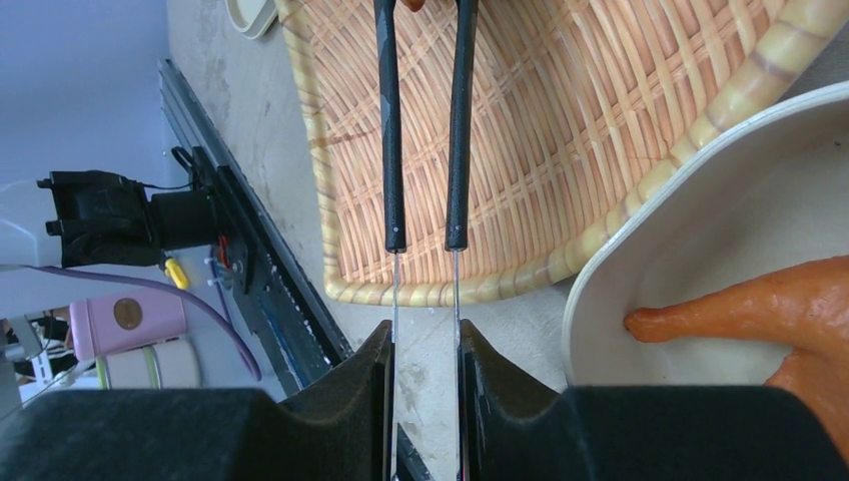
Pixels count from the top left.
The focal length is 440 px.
Prompt: Please say distance from gripper finger tip until the food at pixel column 785, row 308. In centimeters, please. Round it. Leave out the unit.
Response: 10

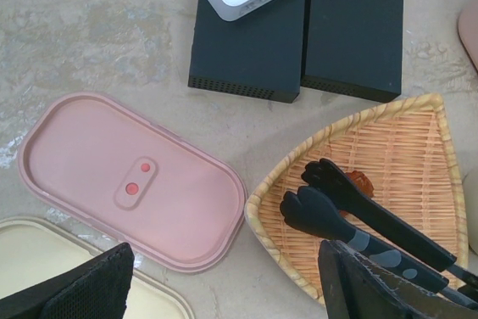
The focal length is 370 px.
Prompt: Please say distance from gripper finger tip until the cream oval lid at pixel column 22, row 251. In centimeters, please. Round it. Leave out the unit.
Response: 22

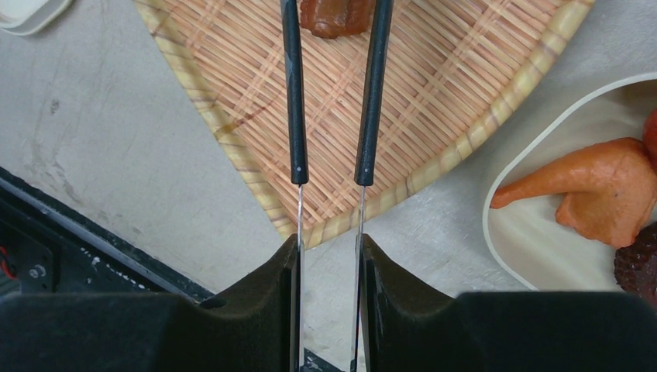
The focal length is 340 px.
Prompt: Please say distance from gripper finger tip until the food at pixel column 605, row 177. In centimeters, please. Round it. Leave out the unit.
Response: 12

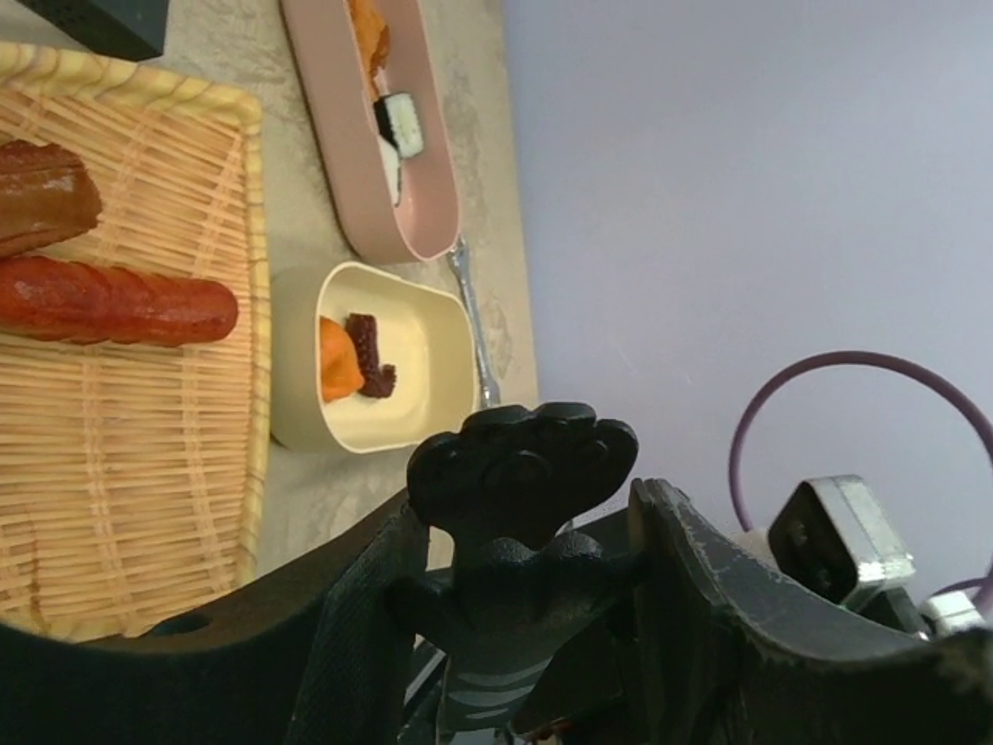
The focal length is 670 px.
Prompt: Please say distance from gripper finger tip until the red sausage at pixel column 56, row 301. In centimeters, please. Round it. Leave out the unit.
Response: 17

